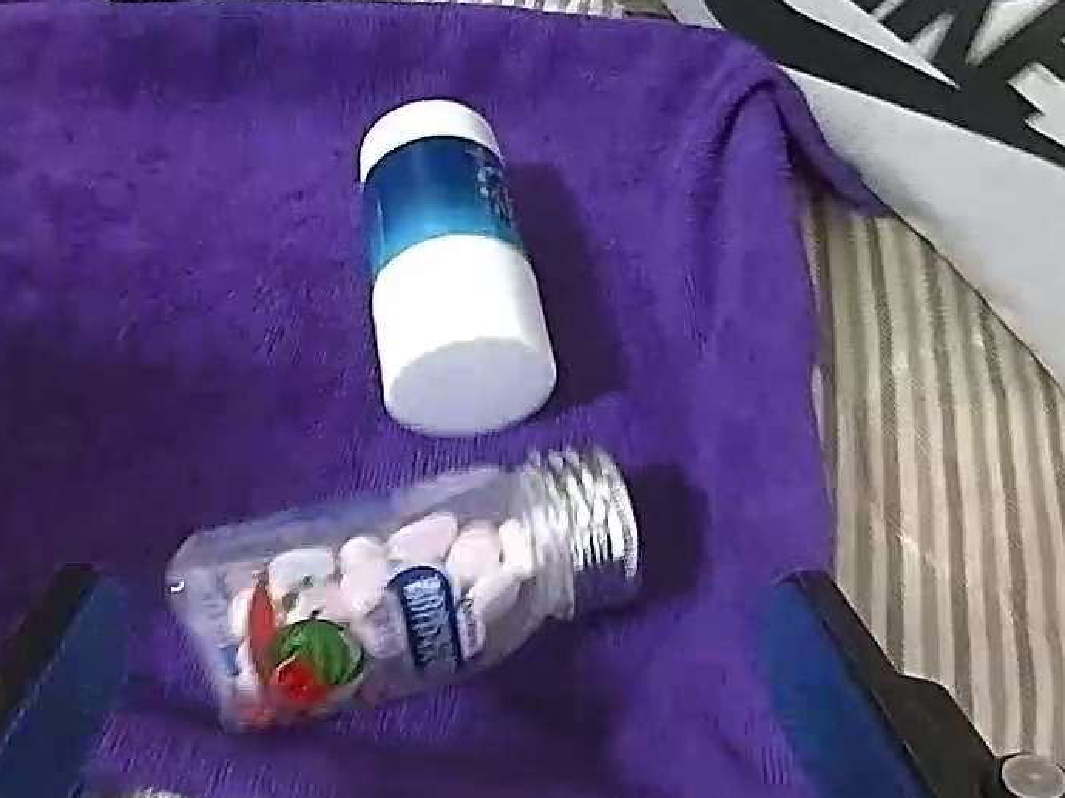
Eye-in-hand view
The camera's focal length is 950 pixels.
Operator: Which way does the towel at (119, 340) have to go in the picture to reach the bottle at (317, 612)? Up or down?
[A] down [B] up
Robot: A
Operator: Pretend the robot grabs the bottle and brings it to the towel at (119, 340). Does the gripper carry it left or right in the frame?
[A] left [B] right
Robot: A
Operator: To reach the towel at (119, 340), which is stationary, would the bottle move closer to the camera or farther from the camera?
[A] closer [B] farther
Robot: B
